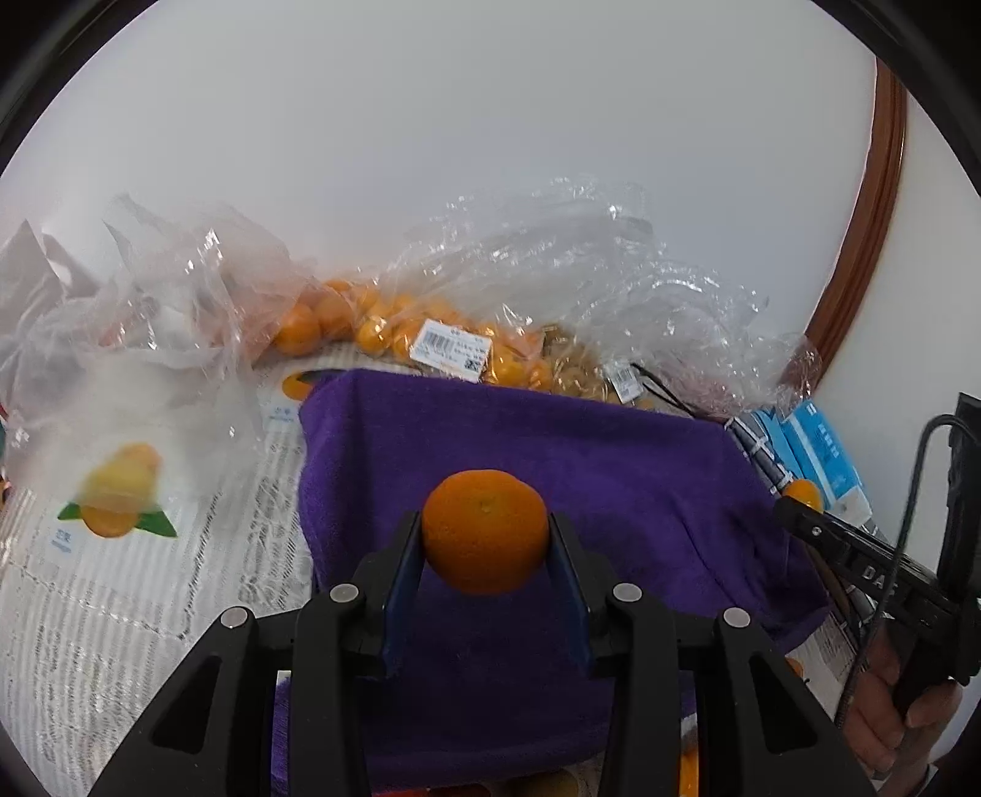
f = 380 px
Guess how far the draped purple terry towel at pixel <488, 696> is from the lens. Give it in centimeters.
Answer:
Roughly 12.7 centimeters.
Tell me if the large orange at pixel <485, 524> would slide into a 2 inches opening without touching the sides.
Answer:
yep
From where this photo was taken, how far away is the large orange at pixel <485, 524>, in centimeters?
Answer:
Depth: 10.3 centimeters.
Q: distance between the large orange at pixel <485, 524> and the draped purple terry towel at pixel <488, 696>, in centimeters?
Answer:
approx 8.8 centimeters
